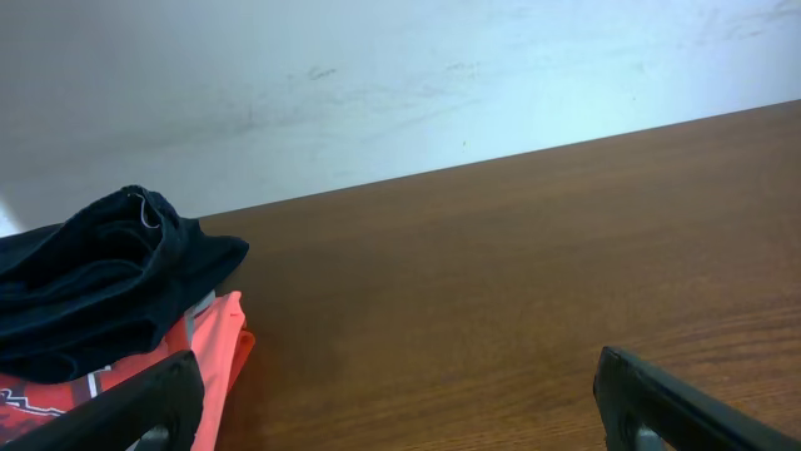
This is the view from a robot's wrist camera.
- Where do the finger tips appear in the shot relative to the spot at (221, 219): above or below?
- Below
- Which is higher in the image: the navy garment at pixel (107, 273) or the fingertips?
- The navy garment at pixel (107, 273)
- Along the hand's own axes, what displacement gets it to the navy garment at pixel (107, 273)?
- Left 16.2 cm, down 4.9 cm and forward 11.6 cm
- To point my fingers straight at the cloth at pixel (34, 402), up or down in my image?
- Down
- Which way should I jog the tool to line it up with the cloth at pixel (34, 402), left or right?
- Left
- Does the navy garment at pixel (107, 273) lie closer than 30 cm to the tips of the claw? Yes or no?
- Yes
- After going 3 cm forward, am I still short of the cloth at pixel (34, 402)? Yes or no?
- Yes
